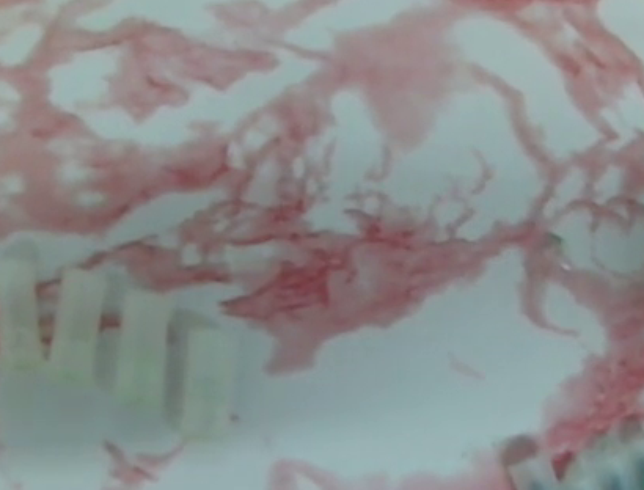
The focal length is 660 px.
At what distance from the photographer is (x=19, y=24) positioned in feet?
0.791

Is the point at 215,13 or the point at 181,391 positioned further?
the point at 215,13

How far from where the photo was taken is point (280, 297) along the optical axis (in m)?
0.227

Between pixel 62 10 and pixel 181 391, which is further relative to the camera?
pixel 62 10

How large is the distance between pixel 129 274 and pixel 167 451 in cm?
6.1

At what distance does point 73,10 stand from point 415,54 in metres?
0.143

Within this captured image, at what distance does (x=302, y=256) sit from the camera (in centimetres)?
23.3

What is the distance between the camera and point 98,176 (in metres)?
0.228

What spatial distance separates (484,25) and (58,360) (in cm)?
22.0

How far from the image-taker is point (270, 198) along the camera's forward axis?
0.237 meters

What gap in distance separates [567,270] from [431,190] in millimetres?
63

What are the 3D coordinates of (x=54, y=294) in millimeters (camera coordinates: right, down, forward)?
(-91, 16, 213)

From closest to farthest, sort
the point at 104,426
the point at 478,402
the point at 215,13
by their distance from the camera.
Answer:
the point at 104,426
the point at 478,402
the point at 215,13

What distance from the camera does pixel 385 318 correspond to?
0.231 meters

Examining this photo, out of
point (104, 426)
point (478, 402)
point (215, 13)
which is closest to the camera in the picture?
point (104, 426)

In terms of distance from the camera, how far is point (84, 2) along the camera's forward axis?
248 mm

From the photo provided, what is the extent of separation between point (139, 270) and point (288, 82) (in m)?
0.092

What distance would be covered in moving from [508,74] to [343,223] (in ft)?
0.338

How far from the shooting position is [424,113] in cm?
25.9

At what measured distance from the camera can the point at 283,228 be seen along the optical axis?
0.235 m

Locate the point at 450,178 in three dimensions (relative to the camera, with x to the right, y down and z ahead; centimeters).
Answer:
(4.9, -2.6, 25.2)

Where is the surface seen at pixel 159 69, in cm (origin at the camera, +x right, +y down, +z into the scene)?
(-6.3, -6.7, 24.5)
